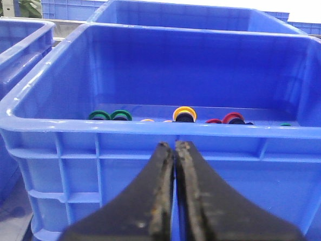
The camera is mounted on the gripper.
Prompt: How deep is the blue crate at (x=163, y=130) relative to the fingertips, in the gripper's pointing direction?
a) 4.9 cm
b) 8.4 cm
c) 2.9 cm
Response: b) 8.4 cm

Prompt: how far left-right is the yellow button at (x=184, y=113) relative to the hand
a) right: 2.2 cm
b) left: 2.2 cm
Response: a) right: 2.2 cm

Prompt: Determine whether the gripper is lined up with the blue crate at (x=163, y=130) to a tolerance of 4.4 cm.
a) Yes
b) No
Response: a) Yes

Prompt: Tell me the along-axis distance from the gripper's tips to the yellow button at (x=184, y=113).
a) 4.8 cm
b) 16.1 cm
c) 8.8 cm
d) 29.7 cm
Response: d) 29.7 cm

